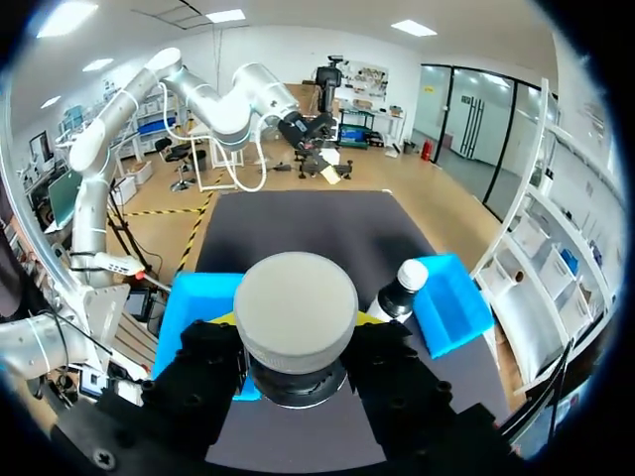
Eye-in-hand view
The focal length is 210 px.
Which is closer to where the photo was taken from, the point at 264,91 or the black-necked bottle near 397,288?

The nearer one is the black-necked bottle near 397,288.

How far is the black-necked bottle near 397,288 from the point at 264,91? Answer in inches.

That's roughly 18.8 in.

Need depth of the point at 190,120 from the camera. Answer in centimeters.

Roughly 322.6 cm from the viewpoint.

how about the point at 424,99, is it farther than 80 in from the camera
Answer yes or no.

Yes

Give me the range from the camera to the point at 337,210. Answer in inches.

Depth: 27.3 in.

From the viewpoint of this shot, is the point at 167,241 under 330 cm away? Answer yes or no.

Yes

